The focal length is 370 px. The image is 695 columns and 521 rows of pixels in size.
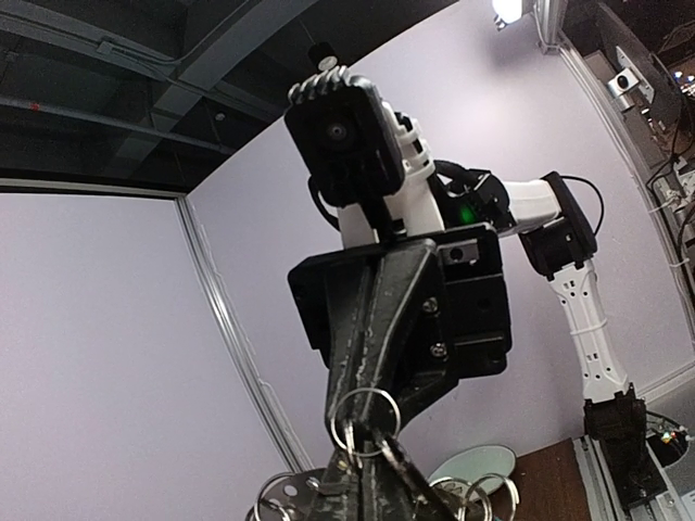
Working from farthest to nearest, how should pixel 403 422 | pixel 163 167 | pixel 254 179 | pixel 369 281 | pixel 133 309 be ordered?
pixel 163 167 > pixel 254 179 > pixel 133 309 > pixel 369 281 > pixel 403 422

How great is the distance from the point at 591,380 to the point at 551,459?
25.6cm

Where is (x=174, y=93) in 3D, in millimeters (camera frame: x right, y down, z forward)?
(-1296, -1250, 2148)

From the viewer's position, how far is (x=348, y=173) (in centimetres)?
13.9

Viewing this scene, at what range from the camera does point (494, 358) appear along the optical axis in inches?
6.20

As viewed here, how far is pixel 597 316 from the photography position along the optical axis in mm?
411

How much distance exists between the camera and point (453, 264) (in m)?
0.161

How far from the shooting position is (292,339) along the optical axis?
2.902ft

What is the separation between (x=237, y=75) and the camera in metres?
2.605

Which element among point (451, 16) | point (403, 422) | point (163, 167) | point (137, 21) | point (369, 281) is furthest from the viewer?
point (163, 167)

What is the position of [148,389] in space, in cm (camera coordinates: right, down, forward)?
(-45.7, 25.7, 67.8)

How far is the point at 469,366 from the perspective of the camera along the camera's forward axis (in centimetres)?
15.9

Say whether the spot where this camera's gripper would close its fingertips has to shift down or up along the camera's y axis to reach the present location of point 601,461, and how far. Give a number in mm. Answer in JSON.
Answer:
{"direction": "down", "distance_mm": 268}

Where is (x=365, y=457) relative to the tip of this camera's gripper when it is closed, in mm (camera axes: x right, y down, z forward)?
(1, -7, -12)

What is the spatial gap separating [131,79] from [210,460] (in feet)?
9.018

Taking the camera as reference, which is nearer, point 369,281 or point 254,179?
point 369,281

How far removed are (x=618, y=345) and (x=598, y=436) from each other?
27.0 cm

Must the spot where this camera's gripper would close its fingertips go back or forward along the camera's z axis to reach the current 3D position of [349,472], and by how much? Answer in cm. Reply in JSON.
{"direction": "back", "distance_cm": 1.8}

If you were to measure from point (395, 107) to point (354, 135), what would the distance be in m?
0.672

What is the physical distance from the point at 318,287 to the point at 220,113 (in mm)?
3461

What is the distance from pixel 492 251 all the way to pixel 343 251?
0.069 meters

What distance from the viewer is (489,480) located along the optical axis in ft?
1.918

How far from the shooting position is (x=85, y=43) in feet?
4.609

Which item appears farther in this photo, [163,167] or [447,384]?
[163,167]

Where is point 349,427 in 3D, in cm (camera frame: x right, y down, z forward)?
(-0.2, 4.2, 9.3)

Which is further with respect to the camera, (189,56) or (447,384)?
(189,56)

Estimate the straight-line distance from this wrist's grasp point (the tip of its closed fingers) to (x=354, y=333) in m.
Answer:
0.041
